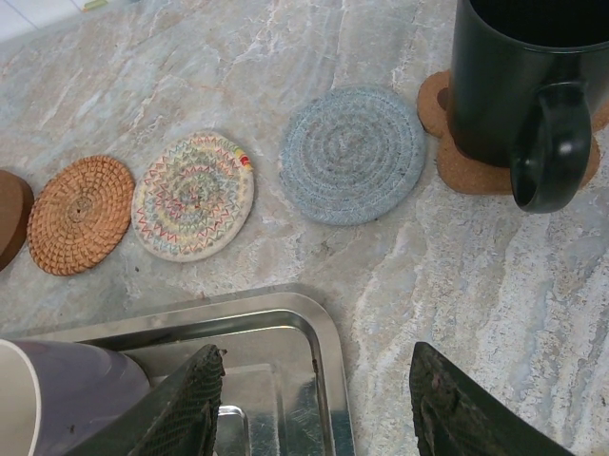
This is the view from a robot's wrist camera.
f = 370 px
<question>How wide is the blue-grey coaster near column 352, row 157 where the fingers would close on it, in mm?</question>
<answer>102 mm</answer>
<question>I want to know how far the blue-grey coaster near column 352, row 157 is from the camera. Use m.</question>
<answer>0.257 m</answer>
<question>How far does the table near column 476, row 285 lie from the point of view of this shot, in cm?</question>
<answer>21.5 cm</answer>
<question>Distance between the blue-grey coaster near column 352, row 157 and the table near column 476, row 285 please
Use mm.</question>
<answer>114 mm</answer>
